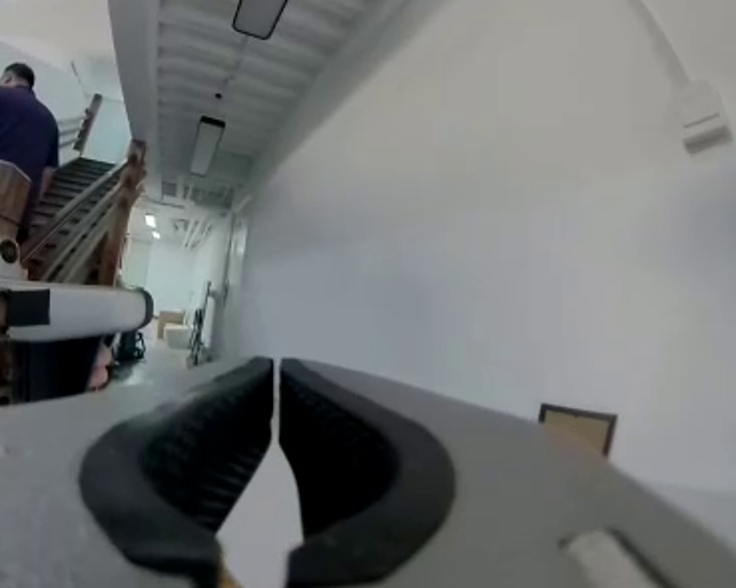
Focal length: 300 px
[request] Q: distance between the surface at (214, 102) and the surface at (286, 268) in m? No need to be exact.
[reply] 1.7
[request] I'd like the distance from the camera to the surface at (350, 244). Measure in m. No need to be exact.
[reply] 1.4
[request] Please tell me the depth of the surface at (214, 102) as seen from the camera. Measure in m. No need to be exact.
[reply] 2.1
